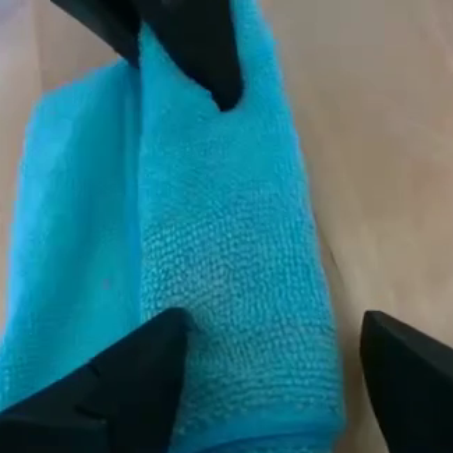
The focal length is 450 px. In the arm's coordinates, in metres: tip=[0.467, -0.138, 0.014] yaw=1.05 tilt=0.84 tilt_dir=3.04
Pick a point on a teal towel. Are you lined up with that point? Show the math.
Teal towel: pixel (165, 223)
Going straight down, the gripper lands at: (274, 333)
Error right in the picture ≈ -0.026 m
Error up in the picture ≈ 0.031 m
Picture right, in the arm's axes = (cos(yaw), sin(yaw)) = (cos(1.05), sin(1.05)) = (0.498, 0.867)
Picture up, in the arm's axes = (-sin(yaw), cos(yaw)) = (-0.867, 0.498)
Move = error right × picture right + error up × picture up = -0.026 × (0.498, 0.867) + 0.031 × (-0.867, 0.498) = (-0.040, -0.007) m
Target = tip + move = (0.467, -0.138) + (-0.040, -0.007) = (0.427, -0.145) m
Length of the move = √((-0.040)² + (-0.007)²) = 0.041 m
Lined up (within 0.02 m)? 0.041 ≥ 0.02, so no
